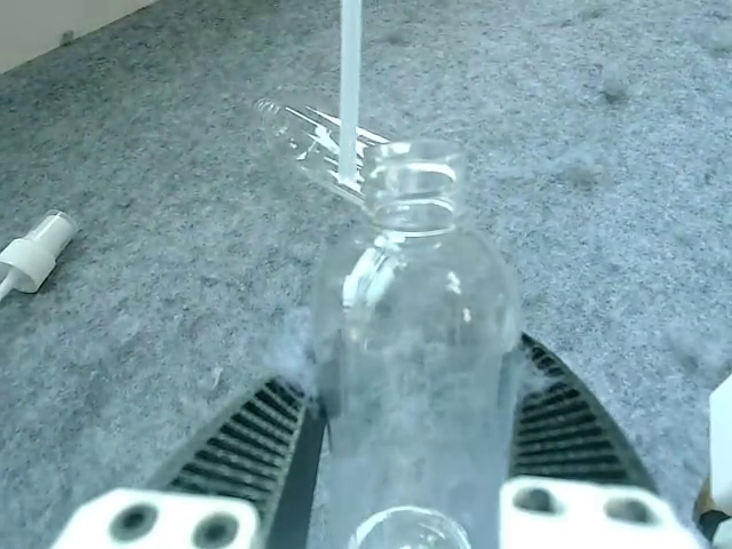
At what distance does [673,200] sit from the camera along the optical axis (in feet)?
0.871

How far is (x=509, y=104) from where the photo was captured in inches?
12.85

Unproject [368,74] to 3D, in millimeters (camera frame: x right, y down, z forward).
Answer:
(2, -139, 359)

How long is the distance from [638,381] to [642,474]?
13.9 centimetres

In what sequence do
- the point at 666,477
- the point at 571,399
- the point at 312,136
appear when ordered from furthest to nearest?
the point at 312,136
the point at 666,477
the point at 571,399

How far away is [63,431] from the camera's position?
0.690 ft

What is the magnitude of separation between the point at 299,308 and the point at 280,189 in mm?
84

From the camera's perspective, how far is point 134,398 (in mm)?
217

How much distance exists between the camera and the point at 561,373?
0.351 feet

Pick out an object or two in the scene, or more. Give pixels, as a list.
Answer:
- uncapped bottle [414, 269]

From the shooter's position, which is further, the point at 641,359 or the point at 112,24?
the point at 112,24

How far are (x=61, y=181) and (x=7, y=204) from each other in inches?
1.24

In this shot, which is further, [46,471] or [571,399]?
[46,471]

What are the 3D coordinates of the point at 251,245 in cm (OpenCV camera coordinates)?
(-5.9, -1.5, 26.6)

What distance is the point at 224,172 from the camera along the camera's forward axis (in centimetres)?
30.4

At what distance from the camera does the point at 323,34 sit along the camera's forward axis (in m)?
0.397

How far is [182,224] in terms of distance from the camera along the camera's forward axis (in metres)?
0.279
